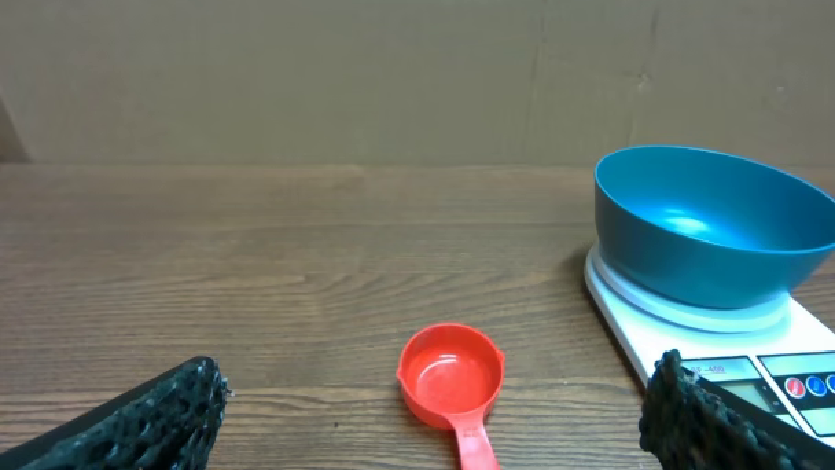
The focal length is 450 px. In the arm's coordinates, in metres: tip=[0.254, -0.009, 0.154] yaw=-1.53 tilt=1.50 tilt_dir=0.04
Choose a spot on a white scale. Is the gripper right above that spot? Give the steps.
White scale: at (761, 348)
Where the gripper would land: below the image
Error right in the image ~ 0.223 m
Error up in the image ~ 0.154 m
Image right, in the arm's axes = (cos(yaw), sin(yaw)) = (cos(-1.53), sin(-1.53)) = (0.041, -0.999)
Image up, in the arm's axes = (-sin(yaw), cos(yaw)) = (0.999, 0.041)
Move = error right * image right + error up * image up = 0.223 * (0.041, -0.999) + 0.154 * (0.999, 0.041) = (0.163, -0.216) m
Goal = tip + move = (0.254, -0.009) + (0.163, -0.216) = (0.417, -0.225) m
Length of the move = sqrt(0.163**2 + (-0.216)**2) = 0.271 m
Lined up (within 0.02 m)? 0.271 >= 0.02, so no
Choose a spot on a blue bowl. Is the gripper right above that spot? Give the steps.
Blue bowl: at (721, 230)
Where the gripper would land: below the image
Error right in the image ~ 0.249 m
Error up in the image ~ 0.270 m
Image right, in the arm's axes = (cos(yaw), sin(yaw)) = (cos(-1.53), sin(-1.53)) = (0.041, -0.999)
Image up, in the arm's axes = (-sin(yaw), cos(yaw)) = (0.999, 0.041)
Move = error right * image right + error up * image up = 0.249 * (0.041, -0.999) + 0.270 * (0.999, 0.041) = (0.280, -0.238) m
Goal = tip + move = (0.254, -0.009) + (0.280, -0.238) = (0.534, -0.247) m
Length of the move = sqrt(0.280**2 + (-0.238)**2) = 0.367 m
Lined up (within 0.02 m)? 0.367 >= 0.02, so no
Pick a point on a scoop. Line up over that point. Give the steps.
Scoop: at (449, 373)
Where the gripper would land: below the image
Error right in the image ~ 0.012 m
Error up in the image ~ 0.139 m
Image right, in the arm's axes = (cos(yaw), sin(yaw)) = (cos(-1.53), sin(-1.53)) = (0.041, -0.999)
Image up, in the arm's axes = (-sin(yaw), cos(yaw)) = (0.999, 0.041)
Move = error right * image right + error up * image up = 0.012 * (0.041, -0.999) + 0.139 * (0.999, 0.041) = (0.139, -0.006) m
Goal = tip + move = (0.254, -0.009) + (0.139, -0.006) = (0.393, -0.015) m
Length of the move = sqrt(0.139**2 + (-0.006)**2) = 0.139 m
Lined up before moving (within 0.02 m)? 0.139 >= 0.02, so no
